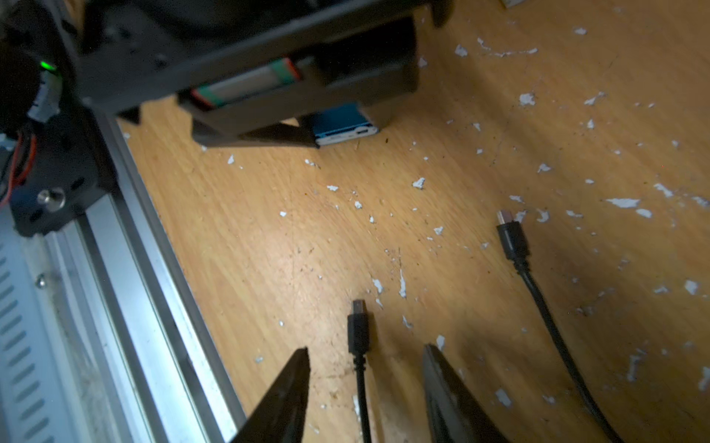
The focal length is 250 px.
(1) In this picture, how far from the camera is the black plug @ (357, 330) in centimetres? Digits only.
Solution: 13.2
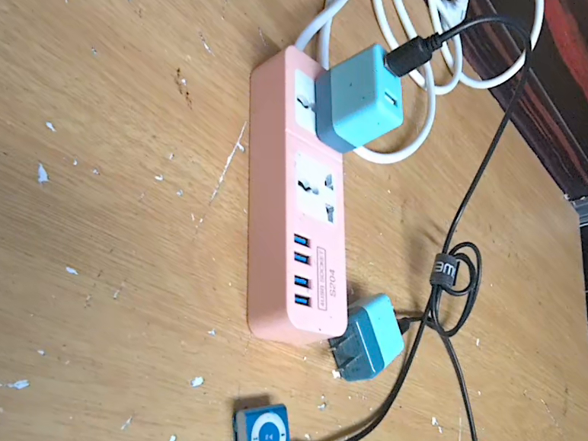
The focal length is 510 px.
(2) In this picture, how far from the camera is point (451, 92) in centimetres? Digits only.
Solution: 54.3
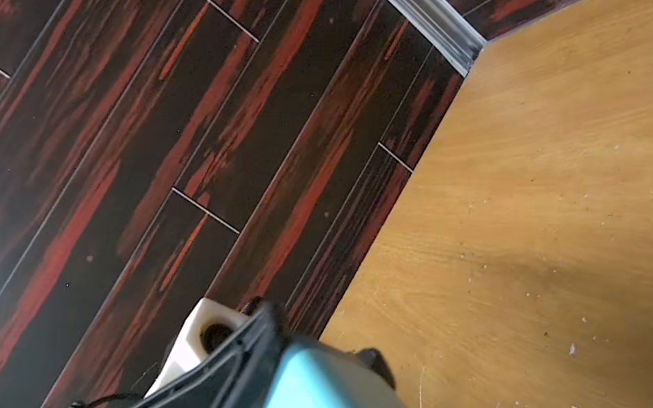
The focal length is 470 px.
(3) In this picture, how far from the camera is point (59, 295) in centimetres? Digits only.
Solution: 58.9
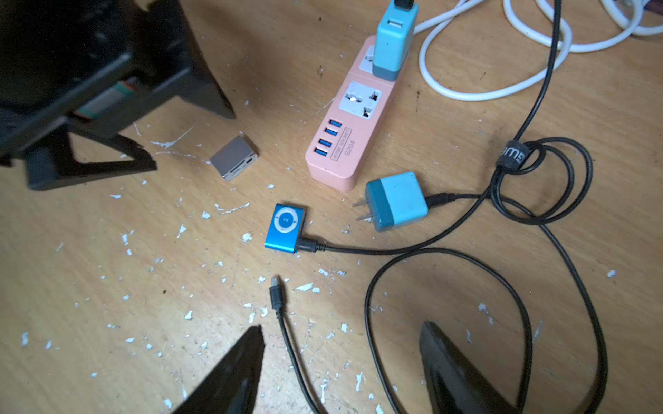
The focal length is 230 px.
(4) In this picture, how far from the camera is the desk @ (107, 268) in centimetres? Digits only.
Solution: 22.4
